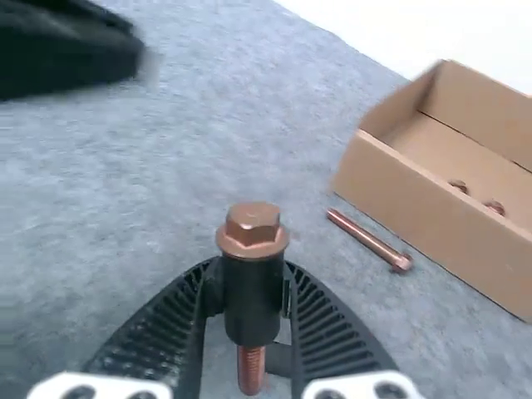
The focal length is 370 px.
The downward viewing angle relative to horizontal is 50°.
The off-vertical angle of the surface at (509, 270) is 2°.
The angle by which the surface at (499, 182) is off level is 1°.
